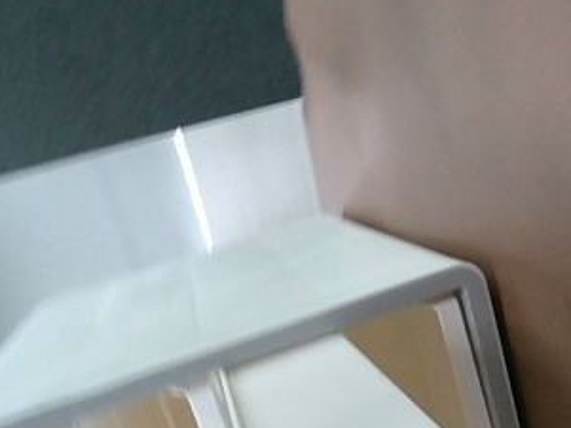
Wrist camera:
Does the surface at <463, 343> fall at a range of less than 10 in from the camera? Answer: No
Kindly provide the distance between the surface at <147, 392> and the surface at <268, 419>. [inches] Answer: 3.7
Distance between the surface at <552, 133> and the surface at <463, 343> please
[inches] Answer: 5.6
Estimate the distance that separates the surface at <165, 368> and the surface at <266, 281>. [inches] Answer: 5.2
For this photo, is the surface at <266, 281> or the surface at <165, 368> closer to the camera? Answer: surface at <165, 368>
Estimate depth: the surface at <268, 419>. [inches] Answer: 10.9
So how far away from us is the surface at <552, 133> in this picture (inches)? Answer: 10.7
